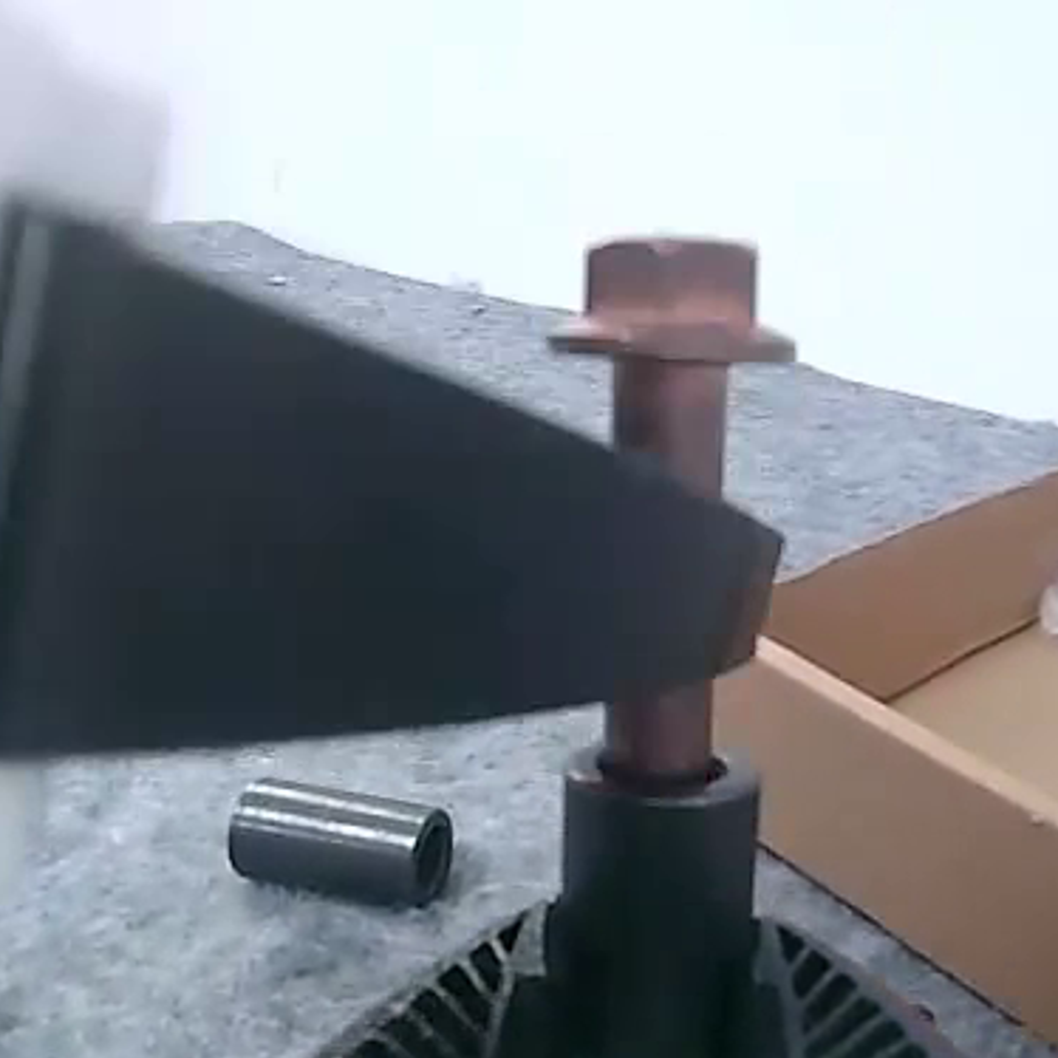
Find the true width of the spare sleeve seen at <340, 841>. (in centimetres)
I'd say 1.7 centimetres.
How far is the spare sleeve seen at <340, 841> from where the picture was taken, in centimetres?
The spare sleeve seen at <340, 841> sits about 20.6 centimetres away.
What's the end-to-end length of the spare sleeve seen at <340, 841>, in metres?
It's 0.036 metres long.
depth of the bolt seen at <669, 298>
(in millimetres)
Approximately 95 millimetres.
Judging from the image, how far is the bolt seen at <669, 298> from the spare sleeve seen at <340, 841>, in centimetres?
My estimate is 13.5 centimetres.
